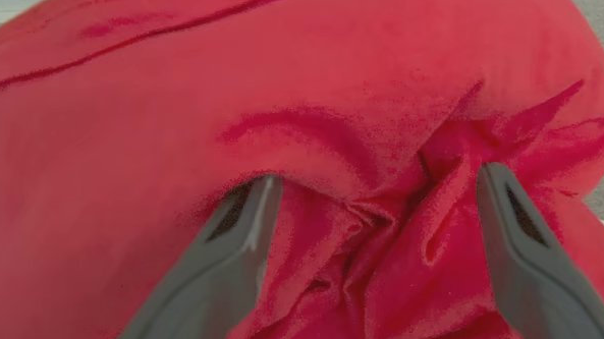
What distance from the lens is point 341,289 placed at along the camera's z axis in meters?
0.131

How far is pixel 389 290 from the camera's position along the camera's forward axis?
4.80 inches

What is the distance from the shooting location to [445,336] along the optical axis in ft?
0.402

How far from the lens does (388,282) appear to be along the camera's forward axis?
0.401 feet

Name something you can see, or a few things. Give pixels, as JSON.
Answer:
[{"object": "clothing", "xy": [304, 75]}]

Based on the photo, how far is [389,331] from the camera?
12.1 centimetres
